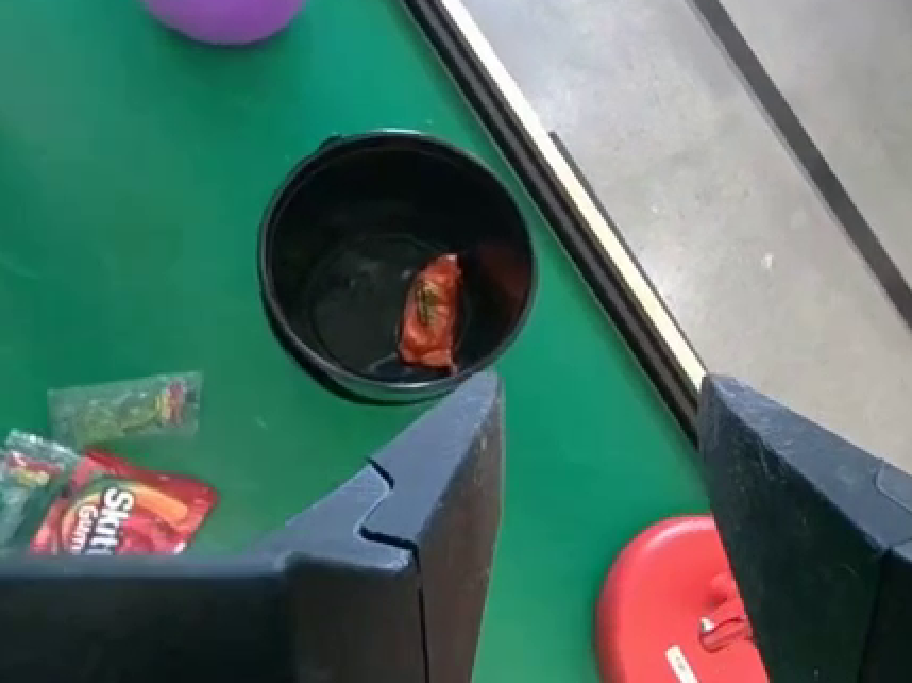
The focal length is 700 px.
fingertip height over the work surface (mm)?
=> 372 mm
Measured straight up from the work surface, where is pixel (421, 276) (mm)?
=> 21 mm
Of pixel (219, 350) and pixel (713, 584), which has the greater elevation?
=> pixel (713, 584)
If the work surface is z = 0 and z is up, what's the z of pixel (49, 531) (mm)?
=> 17 mm
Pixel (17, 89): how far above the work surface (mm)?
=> 0 mm
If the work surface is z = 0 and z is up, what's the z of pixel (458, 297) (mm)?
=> 16 mm
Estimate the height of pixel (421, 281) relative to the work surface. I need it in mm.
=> 24 mm
